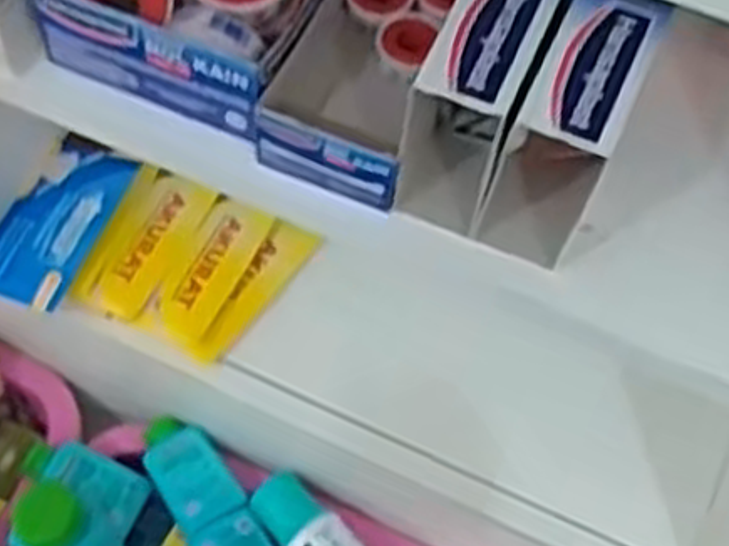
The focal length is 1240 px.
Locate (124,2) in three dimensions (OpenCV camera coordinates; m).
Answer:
(-0.116, -0.131, 0.586)

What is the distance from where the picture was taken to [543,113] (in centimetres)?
48.7

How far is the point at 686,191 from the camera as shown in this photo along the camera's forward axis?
59.3cm

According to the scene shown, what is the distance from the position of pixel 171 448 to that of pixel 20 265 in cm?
15.8

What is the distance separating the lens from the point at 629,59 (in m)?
0.499

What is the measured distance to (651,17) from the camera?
508mm

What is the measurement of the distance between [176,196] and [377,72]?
0.245 m

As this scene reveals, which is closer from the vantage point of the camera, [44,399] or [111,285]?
[111,285]

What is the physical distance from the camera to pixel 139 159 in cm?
78.3

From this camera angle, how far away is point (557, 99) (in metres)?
0.487

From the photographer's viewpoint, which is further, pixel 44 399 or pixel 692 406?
pixel 44 399

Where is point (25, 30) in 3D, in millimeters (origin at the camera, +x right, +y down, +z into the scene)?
(-160, -115, 571)

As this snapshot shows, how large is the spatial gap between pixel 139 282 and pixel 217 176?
0.086 meters

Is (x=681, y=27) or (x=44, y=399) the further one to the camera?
(x=44, y=399)

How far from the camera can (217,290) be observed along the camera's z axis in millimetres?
763

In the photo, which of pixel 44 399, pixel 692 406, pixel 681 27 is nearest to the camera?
pixel 681 27

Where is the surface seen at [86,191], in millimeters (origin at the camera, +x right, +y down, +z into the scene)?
(-180, -53, 784)

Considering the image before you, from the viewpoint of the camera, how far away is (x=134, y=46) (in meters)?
0.558

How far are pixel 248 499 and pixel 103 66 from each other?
328 mm

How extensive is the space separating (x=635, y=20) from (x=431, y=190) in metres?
0.122

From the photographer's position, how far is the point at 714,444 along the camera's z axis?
2.465ft

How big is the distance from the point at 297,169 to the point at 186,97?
0.067 meters

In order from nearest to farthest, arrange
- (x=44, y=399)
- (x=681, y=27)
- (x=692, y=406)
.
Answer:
(x=681, y=27) < (x=692, y=406) < (x=44, y=399)
